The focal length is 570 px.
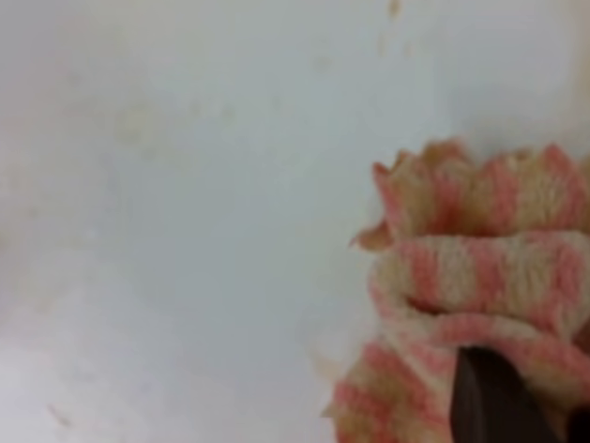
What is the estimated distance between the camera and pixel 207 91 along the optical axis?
0.560ft

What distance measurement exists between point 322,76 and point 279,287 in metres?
0.062

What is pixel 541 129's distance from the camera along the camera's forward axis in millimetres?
156

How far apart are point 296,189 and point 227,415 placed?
68mm

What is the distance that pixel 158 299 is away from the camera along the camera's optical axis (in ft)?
0.548

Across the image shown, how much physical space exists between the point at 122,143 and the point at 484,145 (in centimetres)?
10.5

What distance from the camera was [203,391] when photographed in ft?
0.534

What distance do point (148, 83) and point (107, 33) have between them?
0.021 metres

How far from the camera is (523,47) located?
159 millimetres

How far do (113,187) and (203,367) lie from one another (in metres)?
0.060

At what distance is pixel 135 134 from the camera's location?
173mm

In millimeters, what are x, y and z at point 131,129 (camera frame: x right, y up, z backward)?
(-49, 28, -173)

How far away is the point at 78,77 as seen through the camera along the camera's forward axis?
177 millimetres

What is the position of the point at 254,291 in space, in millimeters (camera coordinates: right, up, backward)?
(-12, -20, -164)

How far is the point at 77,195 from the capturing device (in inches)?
6.83

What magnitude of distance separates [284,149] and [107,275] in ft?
0.212

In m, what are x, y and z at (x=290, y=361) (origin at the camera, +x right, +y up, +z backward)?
(-0.001, -0.040, -0.161)

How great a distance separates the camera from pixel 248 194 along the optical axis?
166 mm
